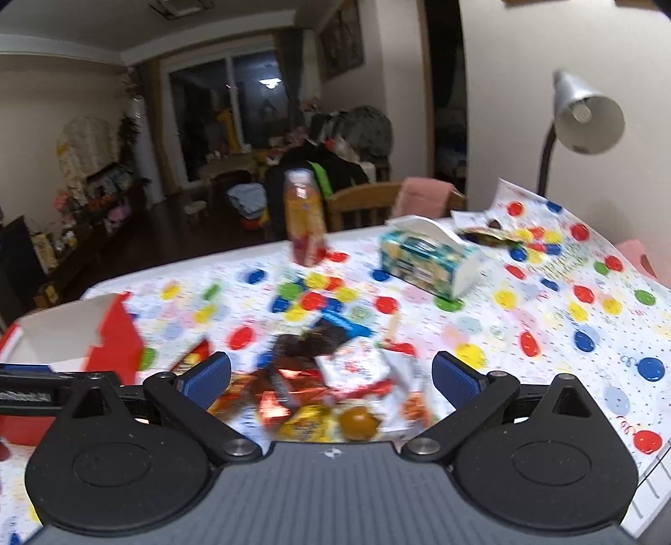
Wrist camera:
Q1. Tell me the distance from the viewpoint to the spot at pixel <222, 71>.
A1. I'd estimate 3.84 m.

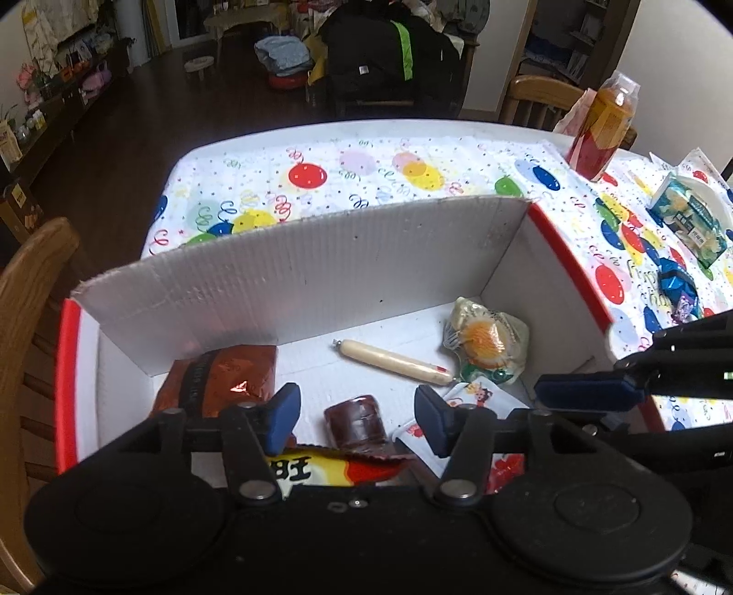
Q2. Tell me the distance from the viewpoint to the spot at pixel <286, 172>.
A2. I'd estimate 0.35 m.

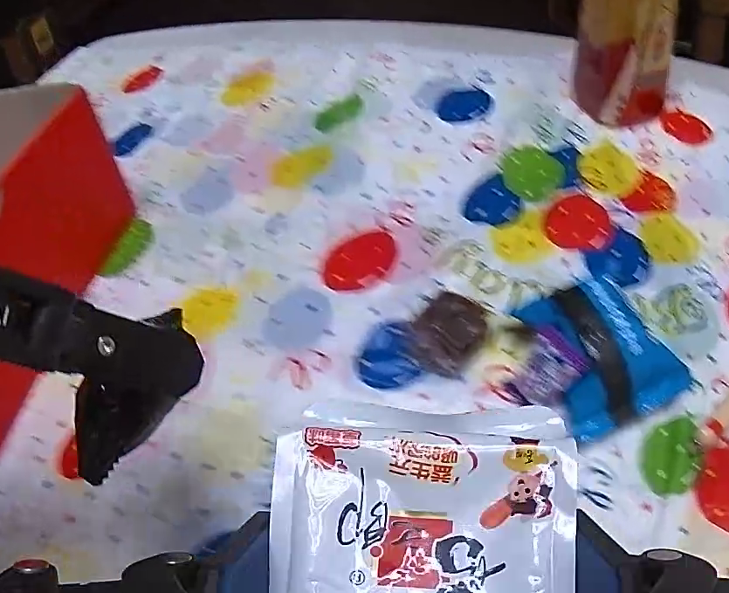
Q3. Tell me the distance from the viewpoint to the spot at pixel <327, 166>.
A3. I'd estimate 0.45 m.

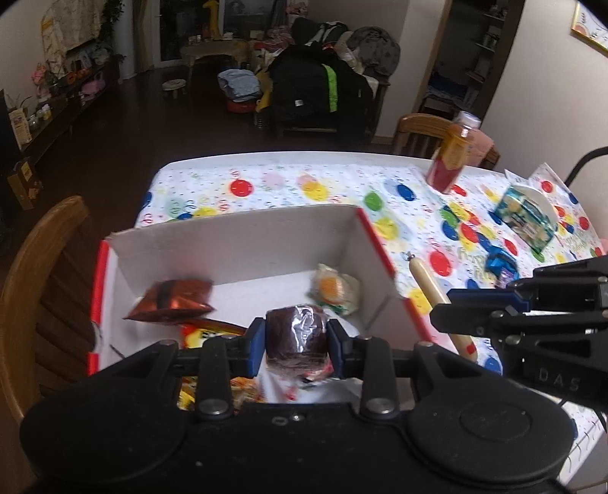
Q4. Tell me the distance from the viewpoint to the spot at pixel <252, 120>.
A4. I'd estimate 2.20 m.

